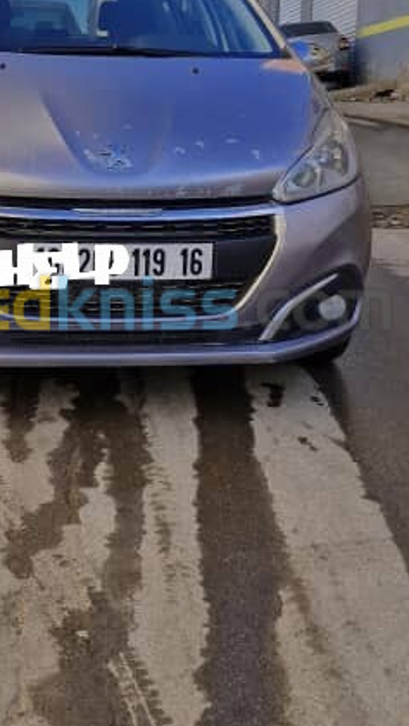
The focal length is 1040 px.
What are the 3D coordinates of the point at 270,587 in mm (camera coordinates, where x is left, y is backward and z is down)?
(-134, -2228, 467)

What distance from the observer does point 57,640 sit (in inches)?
78.6

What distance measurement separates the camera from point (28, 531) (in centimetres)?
243

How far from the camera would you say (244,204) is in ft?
9.33

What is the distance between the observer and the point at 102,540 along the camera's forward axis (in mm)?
2402

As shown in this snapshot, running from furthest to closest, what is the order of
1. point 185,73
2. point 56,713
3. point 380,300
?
1. point 380,300
2. point 185,73
3. point 56,713

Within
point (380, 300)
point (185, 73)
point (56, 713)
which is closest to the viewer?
point (56, 713)

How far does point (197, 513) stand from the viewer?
2.55 m

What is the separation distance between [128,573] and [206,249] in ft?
3.13

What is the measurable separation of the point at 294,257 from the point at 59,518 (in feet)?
3.21

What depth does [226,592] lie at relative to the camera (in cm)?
220

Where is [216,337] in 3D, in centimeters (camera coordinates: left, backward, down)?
(-3, -290, -7)

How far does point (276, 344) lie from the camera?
116 inches

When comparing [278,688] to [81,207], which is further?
[81,207]

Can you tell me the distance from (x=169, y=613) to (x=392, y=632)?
0.43m

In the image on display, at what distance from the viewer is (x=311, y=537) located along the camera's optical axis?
2449 mm

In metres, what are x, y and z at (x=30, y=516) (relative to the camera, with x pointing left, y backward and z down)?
(0.42, -2.50, 0.37)

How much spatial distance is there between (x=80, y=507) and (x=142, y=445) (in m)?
0.41

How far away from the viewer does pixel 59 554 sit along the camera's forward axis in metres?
2.32

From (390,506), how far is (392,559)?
28cm

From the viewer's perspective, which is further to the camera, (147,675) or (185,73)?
(185,73)

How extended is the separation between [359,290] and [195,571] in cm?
119

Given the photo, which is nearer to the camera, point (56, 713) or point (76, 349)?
point (56, 713)
